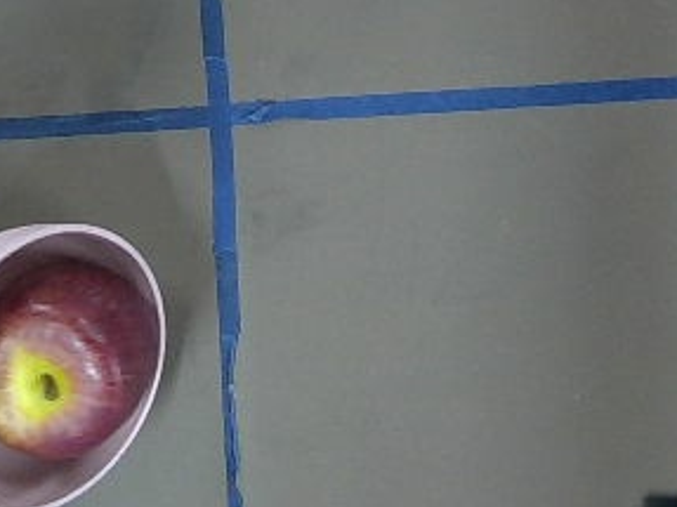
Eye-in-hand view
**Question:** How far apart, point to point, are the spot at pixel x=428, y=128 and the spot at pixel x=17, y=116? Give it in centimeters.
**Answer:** Roughly 18.5 centimeters in a straight line.

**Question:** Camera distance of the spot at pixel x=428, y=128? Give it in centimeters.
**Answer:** 49.9 centimeters from the camera.

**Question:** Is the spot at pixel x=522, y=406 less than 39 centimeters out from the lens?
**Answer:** no

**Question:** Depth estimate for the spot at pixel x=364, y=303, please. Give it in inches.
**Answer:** Estimated at 20.2 inches.

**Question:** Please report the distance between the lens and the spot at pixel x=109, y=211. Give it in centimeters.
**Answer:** 49.2 centimeters from the camera.

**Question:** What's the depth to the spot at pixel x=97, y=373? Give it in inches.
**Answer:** Depth: 18.2 inches.

